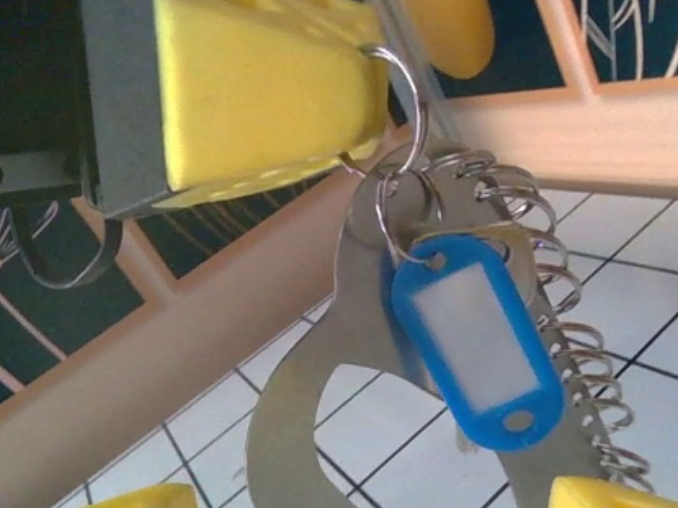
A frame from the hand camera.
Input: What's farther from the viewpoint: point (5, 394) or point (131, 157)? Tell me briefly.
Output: I think point (5, 394).
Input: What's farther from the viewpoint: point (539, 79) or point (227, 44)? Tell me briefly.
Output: I think point (539, 79).
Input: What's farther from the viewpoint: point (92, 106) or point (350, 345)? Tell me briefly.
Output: I think point (92, 106).
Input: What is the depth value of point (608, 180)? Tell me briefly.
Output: It's 694 millimeters away.
